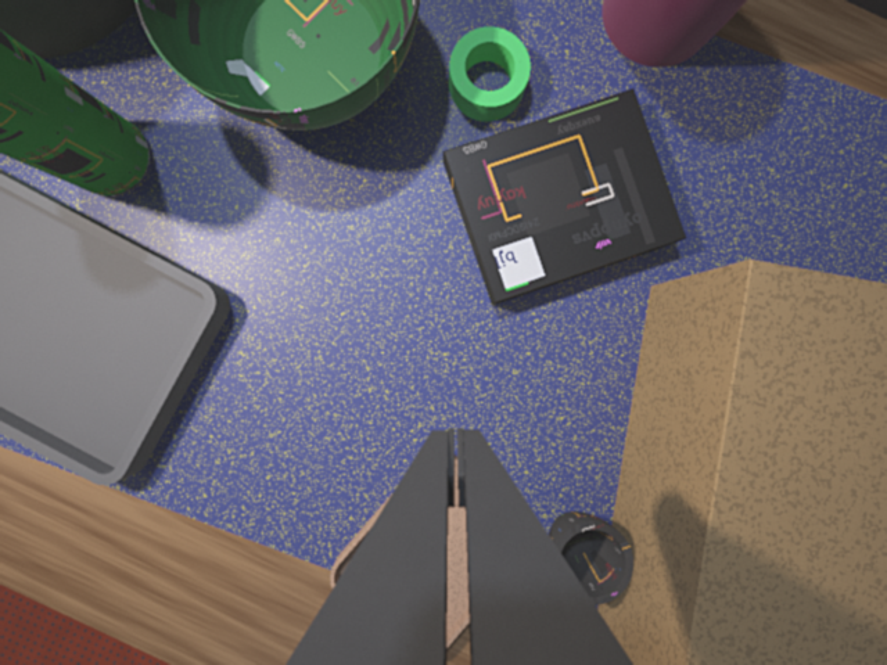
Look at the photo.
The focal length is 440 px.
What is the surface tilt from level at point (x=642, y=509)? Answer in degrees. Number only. 90
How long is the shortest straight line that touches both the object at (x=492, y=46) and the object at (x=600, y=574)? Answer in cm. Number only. 25.8
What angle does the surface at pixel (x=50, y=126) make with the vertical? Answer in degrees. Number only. 0
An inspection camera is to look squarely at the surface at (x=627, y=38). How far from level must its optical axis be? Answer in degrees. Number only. 4
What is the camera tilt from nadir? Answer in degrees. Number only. 1
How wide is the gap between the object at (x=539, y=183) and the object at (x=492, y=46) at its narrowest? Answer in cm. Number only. 1.6
